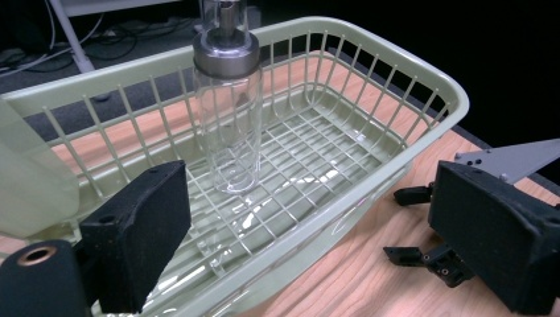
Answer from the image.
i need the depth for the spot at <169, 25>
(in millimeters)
The spot at <169, 25> is at a depth of 2086 mm.
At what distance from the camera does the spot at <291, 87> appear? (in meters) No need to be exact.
The spot at <291, 87> lies at roughly 0.41 m from the camera.
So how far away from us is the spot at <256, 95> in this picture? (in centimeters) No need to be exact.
The depth of the spot at <256, 95> is 24 cm.
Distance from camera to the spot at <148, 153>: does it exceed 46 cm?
no
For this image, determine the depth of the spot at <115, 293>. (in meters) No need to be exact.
The spot at <115, 293> is at a depth of 0.07 m.
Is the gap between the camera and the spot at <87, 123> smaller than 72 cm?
no
